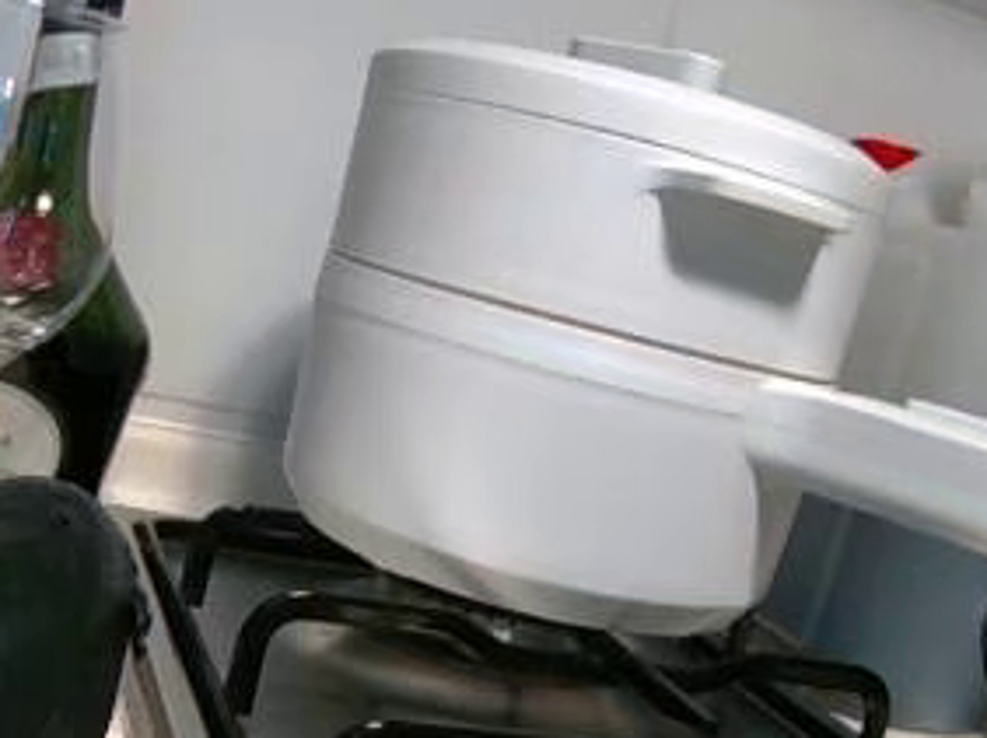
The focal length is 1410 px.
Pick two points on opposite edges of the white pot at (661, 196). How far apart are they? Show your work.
Real size ≈ 17.8 cm
Edges: (361, 121), (873, 249)
Size in the image = √((873 − 361)² + (249 − 121)²) = 528 px
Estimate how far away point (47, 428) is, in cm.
50.8
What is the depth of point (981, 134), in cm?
78.6
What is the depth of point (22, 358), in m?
0.49
